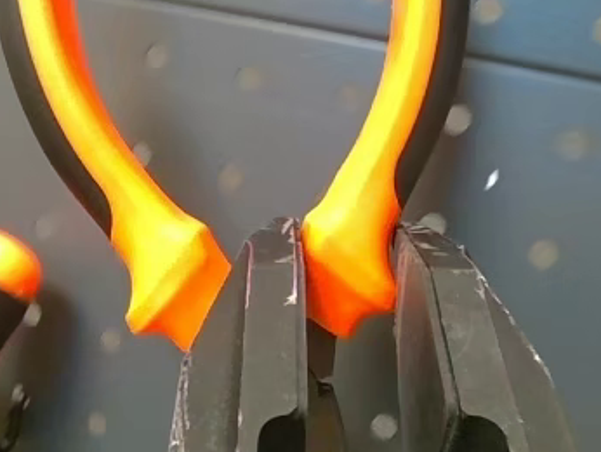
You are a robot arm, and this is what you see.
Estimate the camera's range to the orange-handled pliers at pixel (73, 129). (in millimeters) The orange-handled pliers at pixel (73, 129) sits about 117 mm away.
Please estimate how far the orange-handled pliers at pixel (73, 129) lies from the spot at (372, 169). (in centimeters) Looks like 5.2 cm.
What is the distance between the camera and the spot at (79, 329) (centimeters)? The spot at (79, 329) sits about 19.2 cm away.
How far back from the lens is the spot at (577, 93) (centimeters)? It's 14.9 cm away.
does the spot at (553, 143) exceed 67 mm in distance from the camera Yes.
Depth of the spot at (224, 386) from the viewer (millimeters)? About 84 mm.
